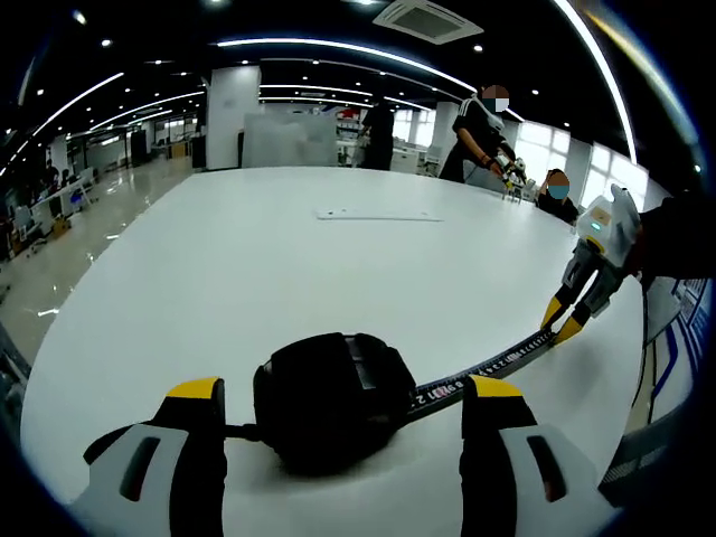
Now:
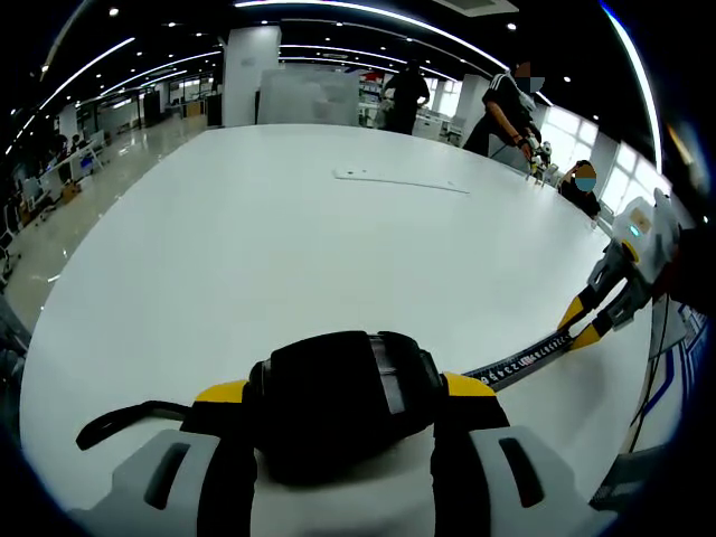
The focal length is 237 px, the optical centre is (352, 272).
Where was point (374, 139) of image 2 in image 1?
[353, 178]
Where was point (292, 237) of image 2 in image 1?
[283, 274]
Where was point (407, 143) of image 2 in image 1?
[385, 179]
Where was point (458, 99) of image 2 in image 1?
[433, 128]
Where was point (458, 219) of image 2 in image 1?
[435, 246]
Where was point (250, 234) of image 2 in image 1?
[244, 272]
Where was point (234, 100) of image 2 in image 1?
[218, 141]
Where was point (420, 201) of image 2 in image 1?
[398, 233]
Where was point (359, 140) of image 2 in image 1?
[339, 180]
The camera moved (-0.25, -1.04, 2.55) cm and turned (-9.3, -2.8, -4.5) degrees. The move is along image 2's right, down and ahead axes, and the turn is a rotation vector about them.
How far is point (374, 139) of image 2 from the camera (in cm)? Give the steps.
Same point in image 1: (353, 178)
Lens distortion: too large to triangulate
Depth ≈ 70.9 cm
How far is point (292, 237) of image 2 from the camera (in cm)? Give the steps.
Same point in image 1: (283, 274)
Lens distortion: small
With the camera's turn undone = (283, 274) rotated by (9.3, 2.8, 4.5) degrees = (296, 230)
Parallax in y = 230 - 237 = -7 px, too small to triangulate
Depth ≈ 25.3 cm
